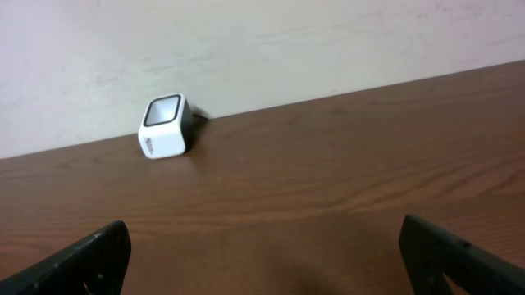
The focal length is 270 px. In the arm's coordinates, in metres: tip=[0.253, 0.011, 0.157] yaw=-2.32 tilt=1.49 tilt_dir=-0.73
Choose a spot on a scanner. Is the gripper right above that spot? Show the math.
Scanner: at (164, 127)
Spot straight below the gripper: below the picture
Error right in the picture ≈ -0.203 m
Error up in the picture ≈ 0.371 m
Picture right, in the arm's axes = (cos(yaw), sin(yaw)) = (cos(-2.32), sin(-2.32)) = (-0.681, -0.732)
Picture up, in the arm's axes = (-sin(yaw), cos(yaw)) = (0.732, -0.681)
Move = error right × picture right + error up × picture up = -0.203 × (-0.681, -0.732) + 0.371 × (0.732, -0.681) = (0.410, -0.104) m
Target = tip + move = (0.253, 0.011) + (0.410, -0.104) = (0.663, -0.093) m
Distance to move = √(0.410² + (-0.104)²) = 0.423 m
Lined up (within 0.02 m)? 0.423 ≥ 0.02, so no
